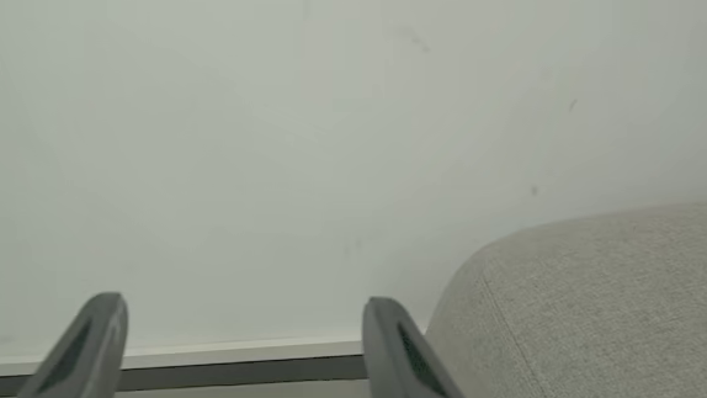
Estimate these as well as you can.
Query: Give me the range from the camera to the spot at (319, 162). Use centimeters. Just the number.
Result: 68.9
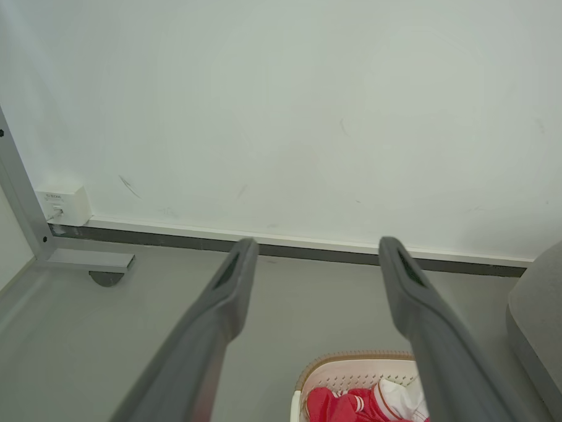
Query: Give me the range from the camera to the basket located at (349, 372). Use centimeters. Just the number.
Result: 45.6
